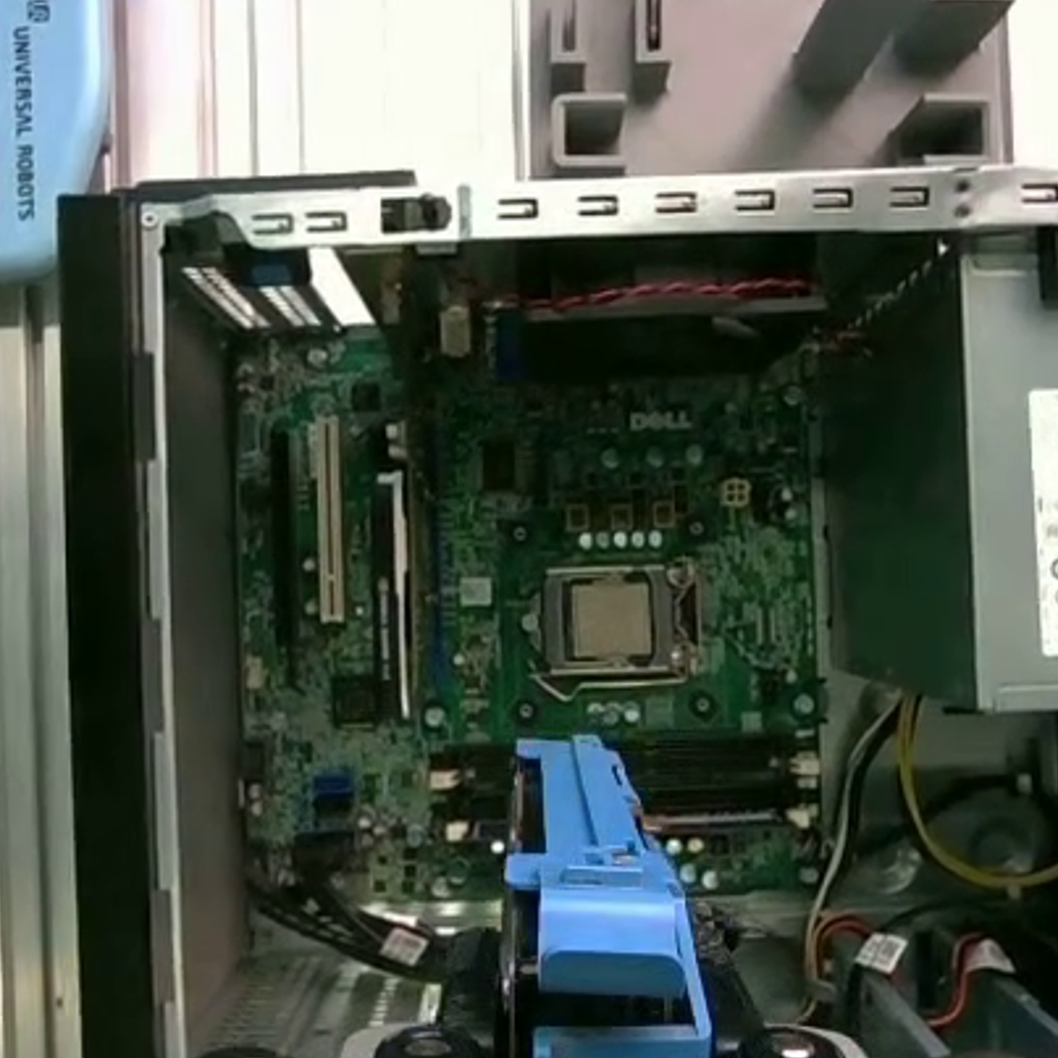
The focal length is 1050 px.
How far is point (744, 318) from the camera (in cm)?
32.7
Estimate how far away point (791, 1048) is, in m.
0.11
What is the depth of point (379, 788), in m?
0.44
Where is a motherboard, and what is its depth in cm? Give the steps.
Pixel: (494, 552)
Edge pixels: (243, 610), (812, 596)
Size in pixels = sqrt((812 - 243)^2 + (610 - 596)^2) = 569 px
Physical size: about 24.1 cm
Distance = focal length * physical size / size in pixels = 1050 * 24.1 / 569 = 44.5 cm
